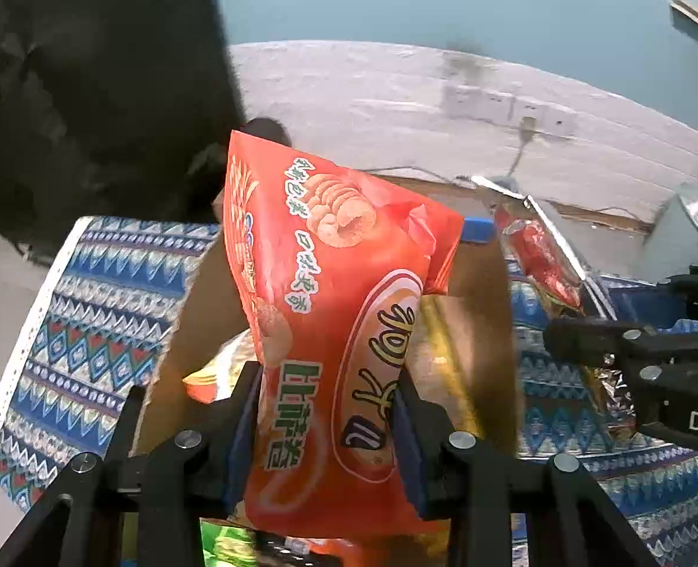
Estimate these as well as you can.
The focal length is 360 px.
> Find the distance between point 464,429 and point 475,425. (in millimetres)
8 millimetres
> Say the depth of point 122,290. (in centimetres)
36.9 centimetres
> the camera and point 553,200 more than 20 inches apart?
yes
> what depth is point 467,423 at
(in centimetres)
18.4 centimetres
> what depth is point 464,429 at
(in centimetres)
18.1 centimetres
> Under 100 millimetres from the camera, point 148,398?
no
